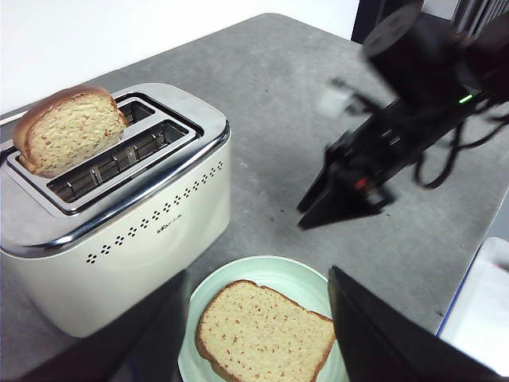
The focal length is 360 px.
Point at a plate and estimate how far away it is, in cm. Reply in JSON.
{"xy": [199, 302], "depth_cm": 44.3}
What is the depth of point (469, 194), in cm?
62.2
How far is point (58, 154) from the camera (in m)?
0.351
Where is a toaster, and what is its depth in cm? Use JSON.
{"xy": [119, 222], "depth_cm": 31.2}
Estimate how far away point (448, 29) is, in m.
0.319
